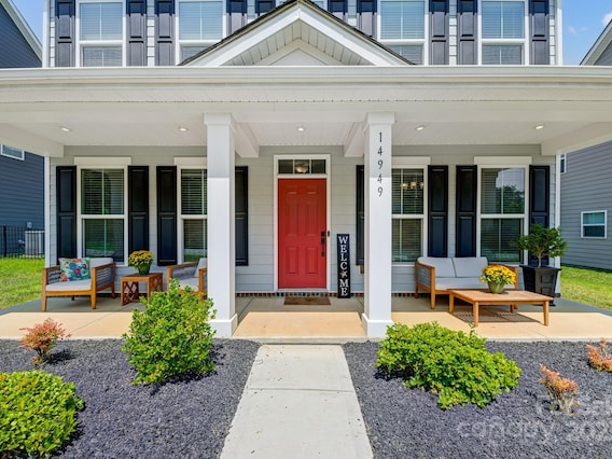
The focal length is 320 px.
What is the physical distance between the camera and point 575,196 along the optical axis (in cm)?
1008

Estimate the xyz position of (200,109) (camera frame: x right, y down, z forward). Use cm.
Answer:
(-115, -132, 351)

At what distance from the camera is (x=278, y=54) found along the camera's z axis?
155 inches

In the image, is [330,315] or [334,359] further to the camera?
[330,315]

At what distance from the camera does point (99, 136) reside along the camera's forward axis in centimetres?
490

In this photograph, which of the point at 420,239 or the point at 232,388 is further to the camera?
the point at 420,239

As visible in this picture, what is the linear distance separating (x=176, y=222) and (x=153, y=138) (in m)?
1.42

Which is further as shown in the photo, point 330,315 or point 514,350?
point 330,315

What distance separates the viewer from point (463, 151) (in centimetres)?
549

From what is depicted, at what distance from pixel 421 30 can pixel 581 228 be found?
8.41 meters

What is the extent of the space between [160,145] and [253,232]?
7.15 ft

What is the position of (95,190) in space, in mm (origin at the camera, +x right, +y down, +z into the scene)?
(-3709, -691, 5613)

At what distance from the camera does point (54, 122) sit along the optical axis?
12.9 feet

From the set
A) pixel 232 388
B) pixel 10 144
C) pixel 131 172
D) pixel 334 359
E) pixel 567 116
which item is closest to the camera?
pixel 232 388

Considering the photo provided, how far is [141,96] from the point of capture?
329cm

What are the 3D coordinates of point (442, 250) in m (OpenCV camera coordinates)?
(2.32, 0.36, 5.51)

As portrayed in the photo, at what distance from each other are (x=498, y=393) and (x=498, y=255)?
156 inches

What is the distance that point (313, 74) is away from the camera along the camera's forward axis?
3130mm

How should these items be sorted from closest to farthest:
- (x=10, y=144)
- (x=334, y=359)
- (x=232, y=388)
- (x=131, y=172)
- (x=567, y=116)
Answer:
1. (x=232, y=388)
2. (x=334, y=359)
3. (x=567, y=116)
4. (x=10, y=144)
5. (x=131, y=172)

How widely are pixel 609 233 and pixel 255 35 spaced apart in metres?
10.6

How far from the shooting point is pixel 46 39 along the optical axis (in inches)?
219

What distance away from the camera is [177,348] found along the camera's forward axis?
8.10 ft

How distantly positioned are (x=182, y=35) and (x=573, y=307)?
767 cm
